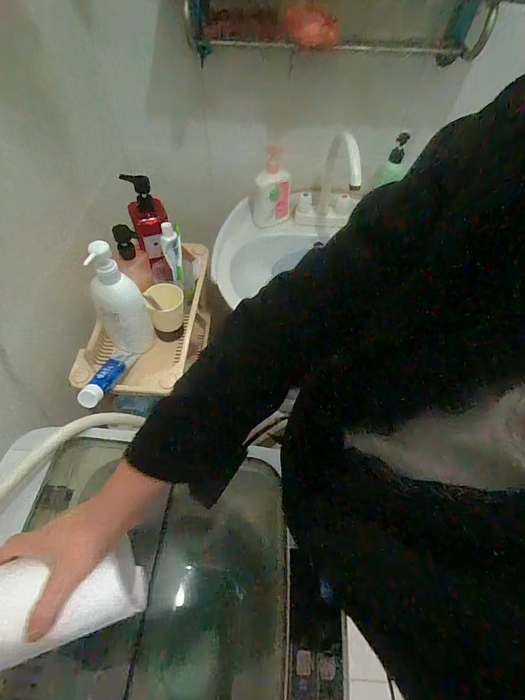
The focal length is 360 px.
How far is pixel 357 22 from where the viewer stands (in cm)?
65.6

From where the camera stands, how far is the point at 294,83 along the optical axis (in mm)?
783

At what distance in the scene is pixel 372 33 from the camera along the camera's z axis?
70.9 cm

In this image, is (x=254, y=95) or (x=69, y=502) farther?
(x=254, y=95)

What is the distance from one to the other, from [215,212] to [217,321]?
43.1cm

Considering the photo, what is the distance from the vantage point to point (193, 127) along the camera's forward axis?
2.701 feet

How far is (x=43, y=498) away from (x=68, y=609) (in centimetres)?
20.5

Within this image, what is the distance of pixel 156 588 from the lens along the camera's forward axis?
0.416 m

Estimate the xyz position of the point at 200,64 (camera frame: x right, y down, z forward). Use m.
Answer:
(-0.119, -0.547, 0.682)

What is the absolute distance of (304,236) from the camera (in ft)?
3.088

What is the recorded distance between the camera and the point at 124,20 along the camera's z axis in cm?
59.9

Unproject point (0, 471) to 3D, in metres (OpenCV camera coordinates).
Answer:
(-0.362, 0.168, 0.493)

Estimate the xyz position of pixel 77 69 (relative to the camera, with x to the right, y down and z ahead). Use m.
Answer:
(-0.372, -0.562, 0.713)

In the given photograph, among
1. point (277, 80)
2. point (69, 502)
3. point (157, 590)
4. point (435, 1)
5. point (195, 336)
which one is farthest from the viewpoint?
point (195, 336)

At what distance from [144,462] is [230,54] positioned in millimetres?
735

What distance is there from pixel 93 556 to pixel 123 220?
611 mm

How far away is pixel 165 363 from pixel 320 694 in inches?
22.87

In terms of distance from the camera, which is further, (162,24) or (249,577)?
(162,24)

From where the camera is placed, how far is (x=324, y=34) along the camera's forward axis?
0.653 metres

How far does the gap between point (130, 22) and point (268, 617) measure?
3.071 ft

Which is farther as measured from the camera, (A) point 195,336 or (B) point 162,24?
(A) point 195,336

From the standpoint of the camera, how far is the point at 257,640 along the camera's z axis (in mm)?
415

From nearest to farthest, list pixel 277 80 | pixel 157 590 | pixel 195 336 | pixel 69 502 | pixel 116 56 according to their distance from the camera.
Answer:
pixel 157 590, pixel 69 502, pixel 116 56, pixel 277 80, pixel 195 336
